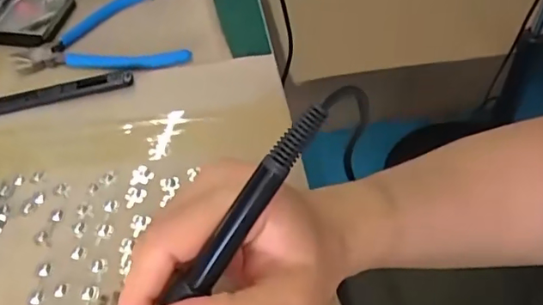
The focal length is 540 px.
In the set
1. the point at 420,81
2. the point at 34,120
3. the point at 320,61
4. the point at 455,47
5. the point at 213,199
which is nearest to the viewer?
the point at 213,199

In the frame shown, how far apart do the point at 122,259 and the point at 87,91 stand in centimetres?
15.4

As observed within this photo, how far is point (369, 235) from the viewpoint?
29.8cm

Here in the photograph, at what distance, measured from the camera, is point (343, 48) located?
152.5 centimetres

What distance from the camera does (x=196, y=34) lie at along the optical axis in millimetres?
473

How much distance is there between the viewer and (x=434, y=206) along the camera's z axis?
316 millimetres

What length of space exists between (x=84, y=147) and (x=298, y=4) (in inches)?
46.74

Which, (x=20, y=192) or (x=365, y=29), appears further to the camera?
(x=365, y=29)

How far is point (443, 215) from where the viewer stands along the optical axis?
1.056 ft

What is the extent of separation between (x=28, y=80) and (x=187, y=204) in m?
0.262

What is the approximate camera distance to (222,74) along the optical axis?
43.9cm

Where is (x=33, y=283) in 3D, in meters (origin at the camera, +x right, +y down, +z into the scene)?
(-0.145, 0.079, 0.324)

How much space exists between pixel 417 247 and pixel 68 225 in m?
0.221

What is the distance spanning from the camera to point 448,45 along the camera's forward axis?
140.6 cm

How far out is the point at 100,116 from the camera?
1.336ft

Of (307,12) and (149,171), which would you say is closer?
(149,171)

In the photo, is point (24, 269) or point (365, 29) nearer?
point (24, 269)

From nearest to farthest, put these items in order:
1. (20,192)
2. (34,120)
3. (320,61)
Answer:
(20,192) → (34,120) → (320,61)

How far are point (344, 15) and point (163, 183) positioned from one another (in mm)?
1210

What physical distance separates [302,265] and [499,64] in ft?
2.806

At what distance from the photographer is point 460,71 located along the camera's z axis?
994 mm

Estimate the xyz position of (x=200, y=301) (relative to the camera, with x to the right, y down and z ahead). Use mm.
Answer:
(-30, 62, 225)

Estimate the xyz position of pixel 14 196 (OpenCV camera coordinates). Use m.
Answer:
(-0.177, 0.030, 0.365)
